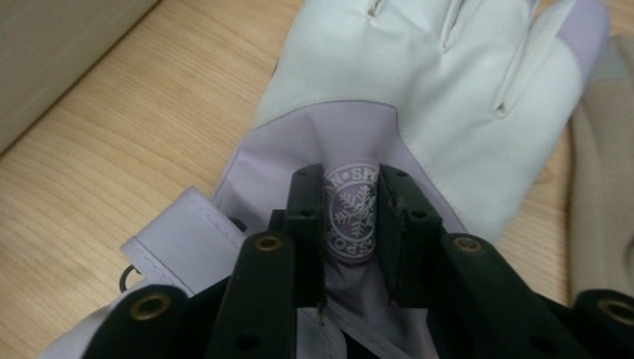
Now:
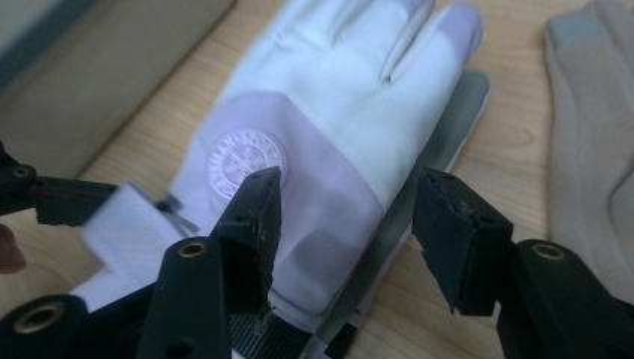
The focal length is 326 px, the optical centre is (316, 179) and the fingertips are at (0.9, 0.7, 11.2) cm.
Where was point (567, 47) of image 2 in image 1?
[593, 85]
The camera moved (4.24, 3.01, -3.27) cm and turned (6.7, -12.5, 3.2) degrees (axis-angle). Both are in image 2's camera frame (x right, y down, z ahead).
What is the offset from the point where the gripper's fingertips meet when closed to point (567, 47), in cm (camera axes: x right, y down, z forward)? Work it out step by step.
In image 1: (593, 85)
Lens distortion: small
Corrected for the turn = (593, 85) rotated by (-6.7, 12.5, -3.2) degrees = (726, 86)
Parallax in x = 726 - 567 = 159 px
Pixels from centre = 726 - 316 = 410 px
Depth = (focal length × move right - pixels from centre × move ahead) / parallax = (326 × 4.24 - 410 × (-3.27)) / 159 = (1382.24 - (-1340.7)) / 159 = 2722.94 / 159 = 17.1 cm
Right of the camera ≈ 13.3 cm
Down from the camera ≈ -7.0 cm
From the fingertips = (right, down, depth) - fingertips = (13.3, -7.0, 17.1) - (0.9, 0.7, 11.2) = (12.4, -7.7, 5.9) cm
Between the fingers? no
